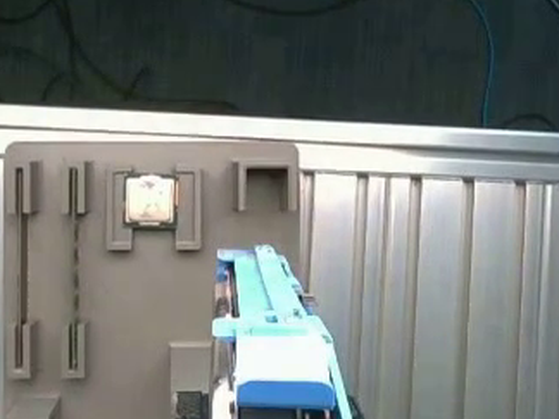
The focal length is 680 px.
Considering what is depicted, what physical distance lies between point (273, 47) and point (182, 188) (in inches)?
35.65

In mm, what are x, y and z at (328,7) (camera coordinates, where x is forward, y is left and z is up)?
(1334, -96, 398)

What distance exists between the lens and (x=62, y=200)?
18.03 inches

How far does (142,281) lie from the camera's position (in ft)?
1.563

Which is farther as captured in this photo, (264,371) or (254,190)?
(254,190)

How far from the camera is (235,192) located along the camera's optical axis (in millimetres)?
478

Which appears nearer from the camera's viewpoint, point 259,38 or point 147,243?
point 147,243

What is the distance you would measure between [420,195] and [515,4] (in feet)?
3.347

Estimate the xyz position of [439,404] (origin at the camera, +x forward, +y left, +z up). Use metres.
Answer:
(0.522, -0.116, -0.142)

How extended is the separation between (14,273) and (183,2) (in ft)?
3.096

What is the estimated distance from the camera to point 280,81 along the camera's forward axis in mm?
1326

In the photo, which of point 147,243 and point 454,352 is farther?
point 454,352

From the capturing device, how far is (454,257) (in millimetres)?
519

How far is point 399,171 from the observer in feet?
1.674

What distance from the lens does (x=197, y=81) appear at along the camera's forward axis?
1.305 meters

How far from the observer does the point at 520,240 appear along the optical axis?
525mm

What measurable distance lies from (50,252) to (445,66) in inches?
42.26

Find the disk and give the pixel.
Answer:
(270, 321)
